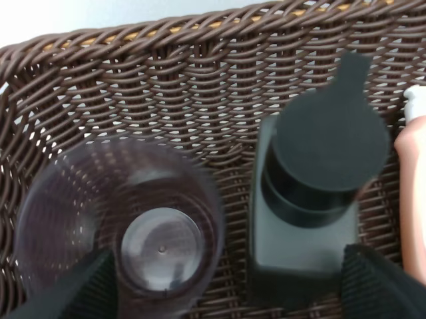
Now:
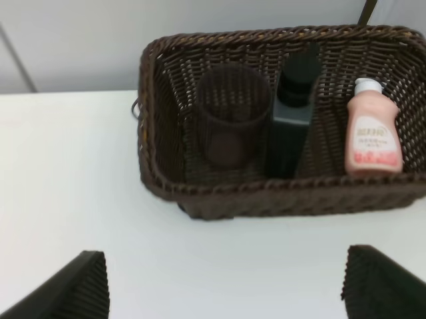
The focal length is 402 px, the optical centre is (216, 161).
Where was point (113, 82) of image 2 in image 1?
out of view
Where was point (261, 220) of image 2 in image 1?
out of view
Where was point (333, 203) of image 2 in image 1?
out of view
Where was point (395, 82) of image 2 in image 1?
out of view
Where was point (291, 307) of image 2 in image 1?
out of view
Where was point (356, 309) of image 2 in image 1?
on the gripper
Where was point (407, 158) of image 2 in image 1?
out of view
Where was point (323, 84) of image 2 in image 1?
hidden
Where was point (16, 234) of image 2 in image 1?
out of view
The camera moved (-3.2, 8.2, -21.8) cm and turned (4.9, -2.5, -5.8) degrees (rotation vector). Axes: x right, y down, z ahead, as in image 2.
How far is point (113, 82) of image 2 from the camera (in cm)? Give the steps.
In image 1: out of view, so can't triangulate
Depth ≈ 51.5 cm
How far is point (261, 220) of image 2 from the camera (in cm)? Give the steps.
In image 1: out of view, so can't triangulate
Depth ≈ 41.4 cm
